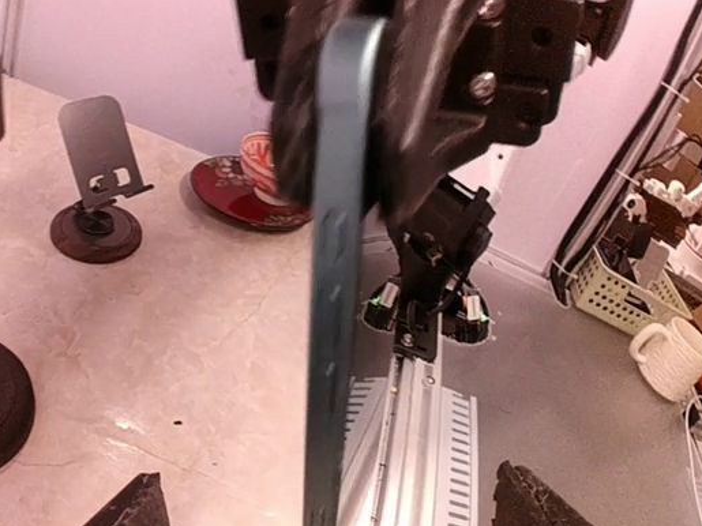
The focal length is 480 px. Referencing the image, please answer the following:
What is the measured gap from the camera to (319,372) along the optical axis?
0.265ft

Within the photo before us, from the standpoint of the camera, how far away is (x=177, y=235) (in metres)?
0.475

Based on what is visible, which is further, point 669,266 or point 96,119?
point 669,266

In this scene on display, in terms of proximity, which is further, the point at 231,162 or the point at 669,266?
the point at 669,266

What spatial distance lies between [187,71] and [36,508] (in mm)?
623

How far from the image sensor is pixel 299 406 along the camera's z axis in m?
0.365

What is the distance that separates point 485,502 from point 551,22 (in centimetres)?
35.4

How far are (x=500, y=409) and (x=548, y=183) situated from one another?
37.0cm

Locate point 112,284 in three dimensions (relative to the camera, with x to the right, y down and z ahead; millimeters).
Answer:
(-208, 19, 386)

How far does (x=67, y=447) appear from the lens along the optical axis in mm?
258

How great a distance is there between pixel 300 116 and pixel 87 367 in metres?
0.321

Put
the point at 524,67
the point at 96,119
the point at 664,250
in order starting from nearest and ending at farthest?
1. the point at 524,67
2. the point at 96,119
3. the point at 664,250

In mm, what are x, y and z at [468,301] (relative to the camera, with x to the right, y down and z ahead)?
(140, 46, 565)

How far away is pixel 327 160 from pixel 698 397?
76.3 cm

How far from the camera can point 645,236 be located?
28.94 inches

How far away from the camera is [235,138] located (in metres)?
0.704

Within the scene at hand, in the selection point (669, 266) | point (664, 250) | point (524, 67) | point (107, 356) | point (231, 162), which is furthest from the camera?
point (669, 266)

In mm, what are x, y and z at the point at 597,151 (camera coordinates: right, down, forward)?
(361, -160, 628)

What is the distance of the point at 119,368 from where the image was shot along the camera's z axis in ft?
1.064

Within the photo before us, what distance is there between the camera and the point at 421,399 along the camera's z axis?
1.373 ft

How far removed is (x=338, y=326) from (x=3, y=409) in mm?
283

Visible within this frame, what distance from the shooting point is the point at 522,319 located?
1.959 feet

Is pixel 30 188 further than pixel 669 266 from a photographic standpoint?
No
